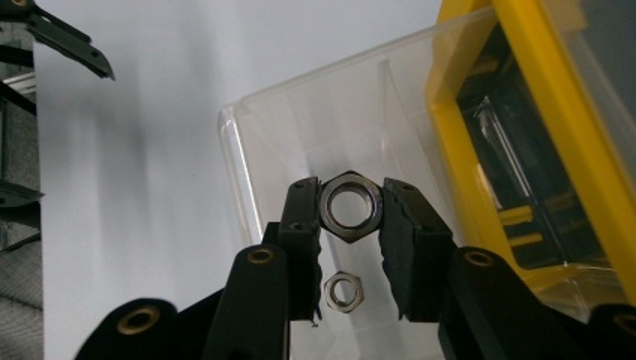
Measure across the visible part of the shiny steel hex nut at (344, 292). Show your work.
Actual size ≈ 2.1 cm
Endpoints: (344, 272), (344, 312)
Size in pixels = 312 - 272 = 40 px
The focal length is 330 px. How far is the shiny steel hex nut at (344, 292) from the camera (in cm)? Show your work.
Depth = focal length * actual size / size in pixels = 330 * 2.1 / 40 = 17.3 cm
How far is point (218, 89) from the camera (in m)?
0.27
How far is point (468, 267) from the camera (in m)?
0.07
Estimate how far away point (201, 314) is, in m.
0.07
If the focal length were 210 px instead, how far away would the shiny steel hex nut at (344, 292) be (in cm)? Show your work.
Depth = focal length * actual size / size in pixels = 210 * 2.1 / 40 = 11.0 cm
